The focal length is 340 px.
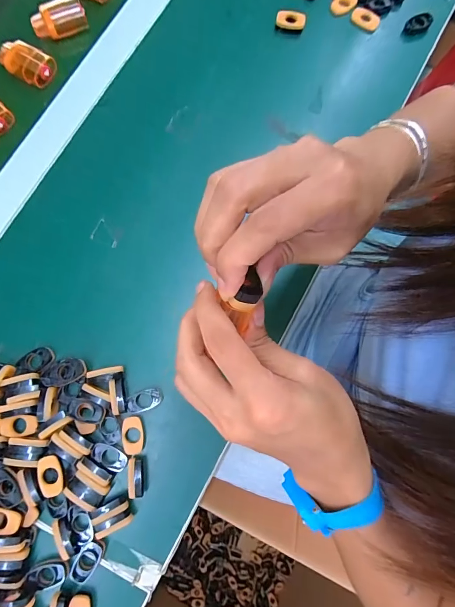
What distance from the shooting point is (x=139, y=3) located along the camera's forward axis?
1.433 ft

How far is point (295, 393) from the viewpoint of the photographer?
0.568 feet

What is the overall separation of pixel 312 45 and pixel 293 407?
45.1 cm

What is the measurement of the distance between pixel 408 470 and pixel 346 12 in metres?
0.502

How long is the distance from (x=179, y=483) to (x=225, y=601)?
81.0cm

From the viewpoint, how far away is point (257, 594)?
85.1cm

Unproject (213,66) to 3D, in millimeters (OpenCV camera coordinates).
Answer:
(-18, -283, 441)

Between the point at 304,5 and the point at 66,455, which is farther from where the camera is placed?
the point at 304,5

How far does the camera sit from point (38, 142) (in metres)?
0.378

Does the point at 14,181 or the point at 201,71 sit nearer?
the point at 14,181

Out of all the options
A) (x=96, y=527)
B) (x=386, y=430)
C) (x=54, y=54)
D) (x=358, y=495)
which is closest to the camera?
(x=358, y=495)

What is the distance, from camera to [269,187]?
6.31 inches

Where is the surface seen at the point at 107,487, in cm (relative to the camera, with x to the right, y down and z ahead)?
(-10.4, 16.0, 28.1)

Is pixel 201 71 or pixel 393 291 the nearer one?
pixel 393 291

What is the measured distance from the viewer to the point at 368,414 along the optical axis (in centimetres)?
23.5

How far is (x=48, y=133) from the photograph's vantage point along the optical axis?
15.05 inches

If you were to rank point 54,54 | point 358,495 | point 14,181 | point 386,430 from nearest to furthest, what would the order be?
1. point 358,495
2. point 386,430
3. point 14,181
4. point 54,54

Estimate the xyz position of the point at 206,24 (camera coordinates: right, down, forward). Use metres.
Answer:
(-0.026, -0.323, 0.430)

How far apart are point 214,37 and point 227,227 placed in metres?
0.388

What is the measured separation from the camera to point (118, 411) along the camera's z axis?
0.979ft

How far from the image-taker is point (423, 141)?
10.76 inches

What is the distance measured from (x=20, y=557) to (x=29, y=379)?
0.477 feet

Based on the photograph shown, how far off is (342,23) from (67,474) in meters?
0.569
